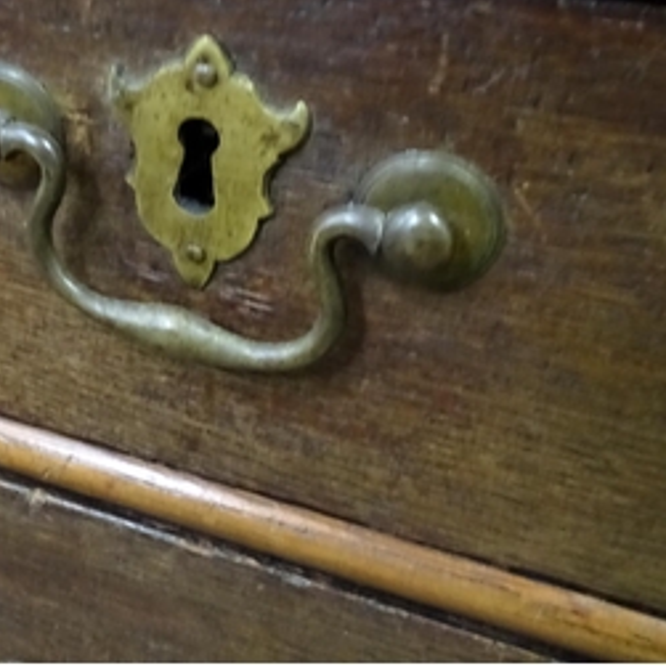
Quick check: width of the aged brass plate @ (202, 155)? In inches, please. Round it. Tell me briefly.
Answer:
The aged brass plate @ (202, 155) is approximately 1 inch in width.
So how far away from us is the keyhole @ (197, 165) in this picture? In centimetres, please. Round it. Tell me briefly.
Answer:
Seen from the camera, the keyhole @ (197, 165) lies at a depth of 32 centimetres.
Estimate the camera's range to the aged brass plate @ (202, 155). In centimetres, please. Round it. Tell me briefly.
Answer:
From where the picture was taken, the aged brass plate @ (202, 155) is about 32 centimetres away.
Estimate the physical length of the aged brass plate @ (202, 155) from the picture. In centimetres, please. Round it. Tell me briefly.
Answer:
The longest side of the aged brass plate @ (202, 155) is approximately 4 centimetres.
